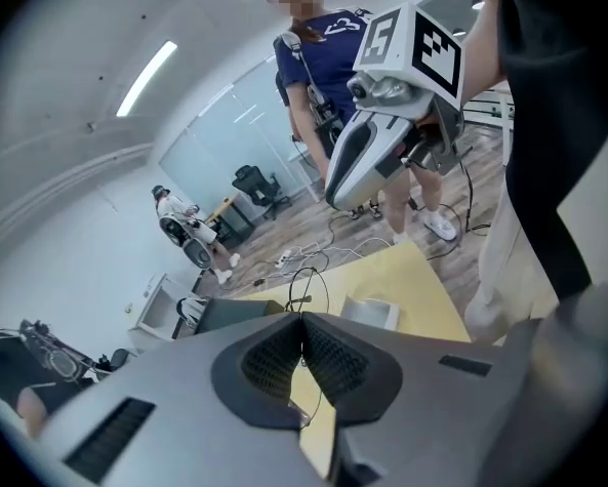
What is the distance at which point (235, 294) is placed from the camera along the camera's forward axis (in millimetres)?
1899

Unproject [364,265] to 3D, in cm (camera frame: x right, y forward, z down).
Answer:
(14.0, 34.8, 5.1)

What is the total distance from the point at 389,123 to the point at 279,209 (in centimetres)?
311.9

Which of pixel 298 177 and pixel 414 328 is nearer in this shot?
pixel 414 328

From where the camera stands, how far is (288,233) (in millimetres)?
2267

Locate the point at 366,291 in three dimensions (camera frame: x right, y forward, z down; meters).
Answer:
(0.129, 0.304, 0.100)

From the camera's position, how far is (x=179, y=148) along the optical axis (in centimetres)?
238.4

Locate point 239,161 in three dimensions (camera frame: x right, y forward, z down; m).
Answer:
(-1.286, 2.735, -1.635)

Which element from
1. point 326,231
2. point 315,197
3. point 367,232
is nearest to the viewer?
point 367,232

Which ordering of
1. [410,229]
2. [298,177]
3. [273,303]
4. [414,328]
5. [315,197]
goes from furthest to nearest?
[298,177], [315,197], [410,229], [273,303], [414,328]

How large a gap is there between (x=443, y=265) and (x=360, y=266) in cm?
96.4

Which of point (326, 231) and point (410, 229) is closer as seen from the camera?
point (410, 229)

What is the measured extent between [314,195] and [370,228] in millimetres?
1273

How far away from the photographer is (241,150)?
2615 mm

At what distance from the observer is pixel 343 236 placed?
5.285 ft

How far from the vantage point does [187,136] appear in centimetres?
228.5

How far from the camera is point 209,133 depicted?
2338 millimetres

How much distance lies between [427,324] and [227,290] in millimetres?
2352

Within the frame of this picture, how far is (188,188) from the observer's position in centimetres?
291.0

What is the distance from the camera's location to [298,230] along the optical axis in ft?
7.092

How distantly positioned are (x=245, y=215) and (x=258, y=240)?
3.175 feet

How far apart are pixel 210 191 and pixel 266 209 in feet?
4.367
